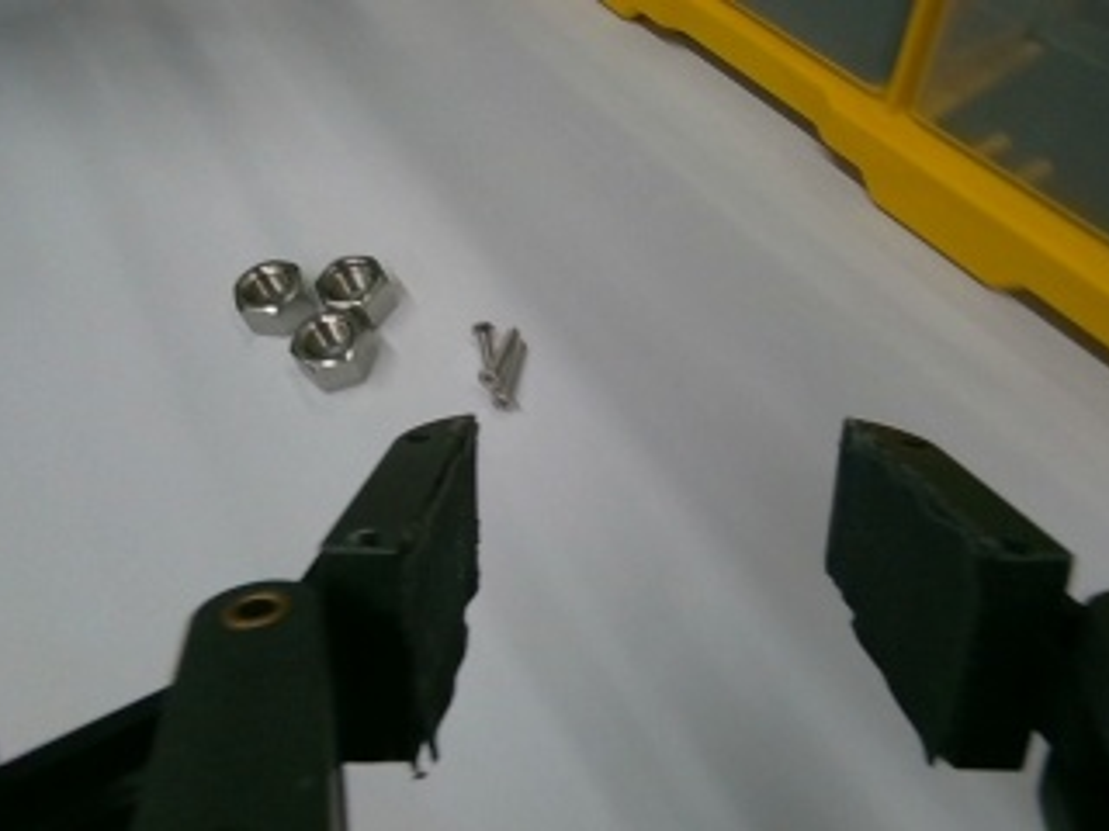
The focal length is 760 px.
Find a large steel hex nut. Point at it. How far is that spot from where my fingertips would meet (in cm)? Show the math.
Where the fingertips would meet: at (641, 460), depth ~ 11.2 cm
Large steel hex nut: at (355, 285), depth ~ 23.8 cm
Ahead = object depth - fingertip depth = 23.8 - 11.2 = 12.6 cm
Right of the fingertips ~ -8.1 cm
Down from the fingertips ~ -4.8 cm
Distance = sqrt(ahead**2 + right**2 + down**2) = sqrt(12.6**2 + (-8.1)**2 + (-4.8)**2) = 15.7 cm
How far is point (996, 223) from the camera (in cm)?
21.2
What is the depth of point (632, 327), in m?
0.229
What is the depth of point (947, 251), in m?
0.230
